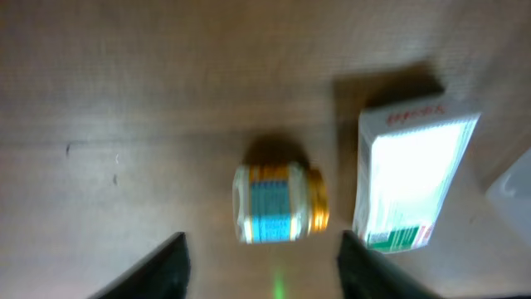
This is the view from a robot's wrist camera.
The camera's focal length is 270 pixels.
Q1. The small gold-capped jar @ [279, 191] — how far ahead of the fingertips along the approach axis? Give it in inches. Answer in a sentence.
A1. In the gripper's forward direction, the gap from the tips to the small gold-capped jar @ [279, 191] measures 2.0 inches.

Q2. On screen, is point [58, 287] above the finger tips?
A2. No.

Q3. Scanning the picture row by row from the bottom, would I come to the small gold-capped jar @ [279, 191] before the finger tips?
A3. No.

